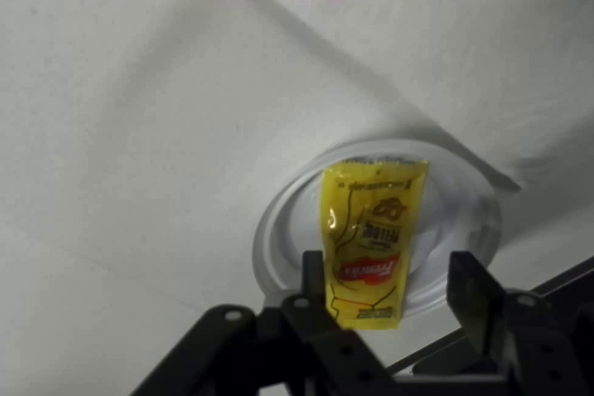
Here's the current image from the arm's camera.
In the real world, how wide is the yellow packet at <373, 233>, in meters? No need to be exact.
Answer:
That'd be about 0.04m.
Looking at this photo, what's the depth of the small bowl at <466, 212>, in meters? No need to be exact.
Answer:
Approximately 0.18m.
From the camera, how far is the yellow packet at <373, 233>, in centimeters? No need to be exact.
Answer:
17cm, roughly.
